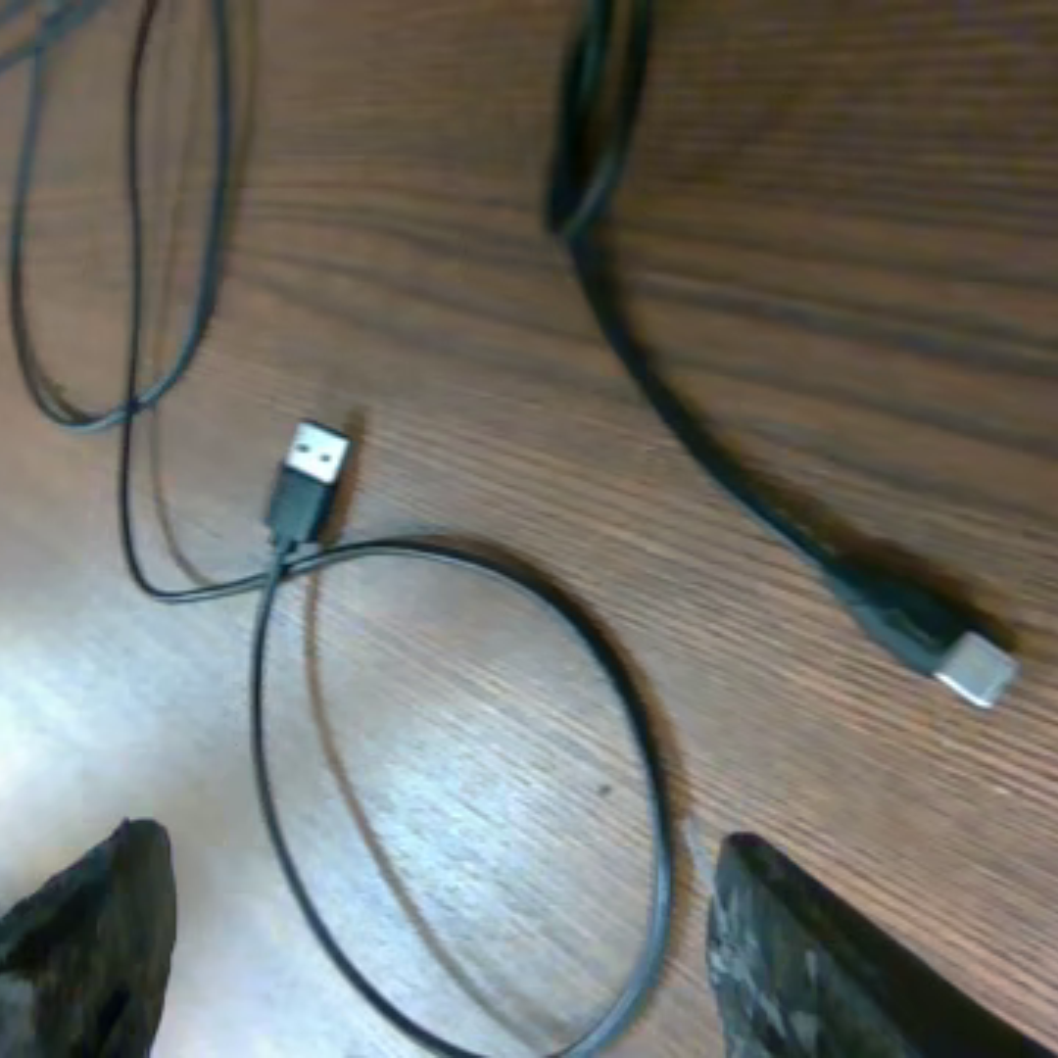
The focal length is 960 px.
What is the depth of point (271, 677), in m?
0.267
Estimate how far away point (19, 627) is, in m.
0.407
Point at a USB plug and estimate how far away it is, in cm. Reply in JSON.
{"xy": [304, 489], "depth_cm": 23.7}
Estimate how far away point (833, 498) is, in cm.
14.8
